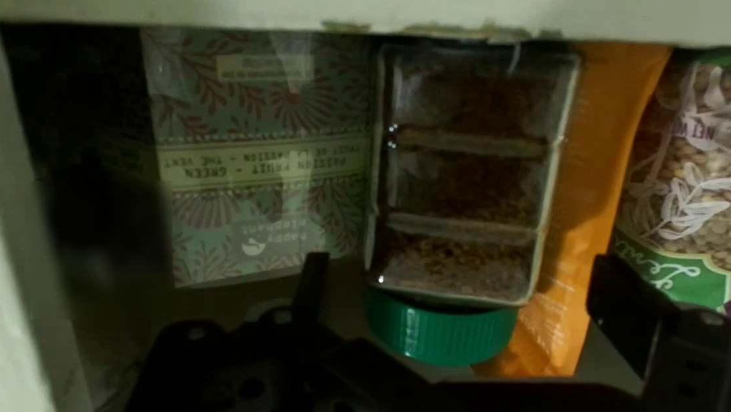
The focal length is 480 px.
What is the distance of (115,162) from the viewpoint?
0.17m

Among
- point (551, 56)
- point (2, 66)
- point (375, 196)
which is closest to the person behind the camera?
point (2, 66)

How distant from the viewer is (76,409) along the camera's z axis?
0.341 ft

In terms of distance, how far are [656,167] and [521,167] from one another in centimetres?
10.6

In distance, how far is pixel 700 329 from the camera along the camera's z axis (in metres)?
0.11

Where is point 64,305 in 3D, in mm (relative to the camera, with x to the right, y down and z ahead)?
(-65, 22, 104)

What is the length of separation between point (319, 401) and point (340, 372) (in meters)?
0.01

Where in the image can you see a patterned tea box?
(264,155)

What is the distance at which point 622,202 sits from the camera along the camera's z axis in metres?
0.23

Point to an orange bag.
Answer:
(606, 144)

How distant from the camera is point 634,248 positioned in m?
0.23

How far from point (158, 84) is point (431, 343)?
124mm

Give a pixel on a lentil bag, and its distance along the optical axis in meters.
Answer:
[717, 196], 0.197 meters

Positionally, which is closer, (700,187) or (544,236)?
(544,236)

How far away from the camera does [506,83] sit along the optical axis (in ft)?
0.43

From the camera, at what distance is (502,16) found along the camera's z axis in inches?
4.36

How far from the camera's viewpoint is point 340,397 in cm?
8.8

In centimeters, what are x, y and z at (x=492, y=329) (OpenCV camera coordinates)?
(4.6, 4.5, 17.4)

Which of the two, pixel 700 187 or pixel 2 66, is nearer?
pixel 2 66

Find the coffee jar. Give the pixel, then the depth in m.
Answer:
(463, 190), 0.146 m

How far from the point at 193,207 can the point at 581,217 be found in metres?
0.14
